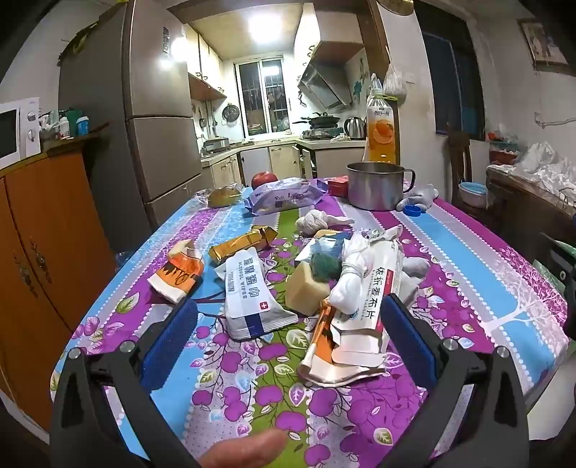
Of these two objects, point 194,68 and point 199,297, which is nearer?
point 199,297

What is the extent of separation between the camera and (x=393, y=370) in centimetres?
15.6

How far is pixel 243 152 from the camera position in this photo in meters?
2.908

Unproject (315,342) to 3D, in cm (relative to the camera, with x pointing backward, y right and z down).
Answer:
(-15.2, 1.9, 7.9)

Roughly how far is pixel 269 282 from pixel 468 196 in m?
1.598

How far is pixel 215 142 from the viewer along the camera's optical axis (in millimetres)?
2732

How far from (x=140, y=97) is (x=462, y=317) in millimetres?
1106

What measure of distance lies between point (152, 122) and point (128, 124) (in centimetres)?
12.5

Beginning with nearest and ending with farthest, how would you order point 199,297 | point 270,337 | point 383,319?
point 383,319
point 270,337
point 199,297

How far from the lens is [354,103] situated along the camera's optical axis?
187.4cm

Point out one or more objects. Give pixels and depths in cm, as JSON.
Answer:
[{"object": "green scrubber", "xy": [325, 266], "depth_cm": 22.5}]

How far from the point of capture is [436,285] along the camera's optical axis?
23.7 centimetres

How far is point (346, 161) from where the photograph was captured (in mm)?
1630

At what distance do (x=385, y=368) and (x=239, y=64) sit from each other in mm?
4001

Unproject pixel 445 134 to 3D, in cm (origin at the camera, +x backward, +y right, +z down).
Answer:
(-128.1, 122.2, -81.9)

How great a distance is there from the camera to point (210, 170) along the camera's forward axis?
1.607 metres

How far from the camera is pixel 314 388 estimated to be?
0.156 metres
